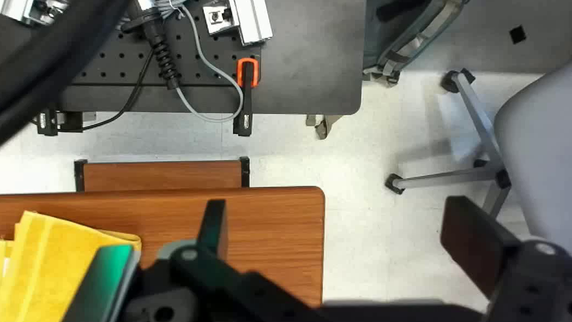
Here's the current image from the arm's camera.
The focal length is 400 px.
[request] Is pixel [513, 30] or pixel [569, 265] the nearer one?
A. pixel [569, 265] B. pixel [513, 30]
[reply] A
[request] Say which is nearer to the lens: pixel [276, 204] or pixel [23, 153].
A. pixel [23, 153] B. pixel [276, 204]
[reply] B
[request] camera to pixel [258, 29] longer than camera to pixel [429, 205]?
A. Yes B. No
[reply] B
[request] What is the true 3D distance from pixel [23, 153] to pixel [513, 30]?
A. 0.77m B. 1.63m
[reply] B
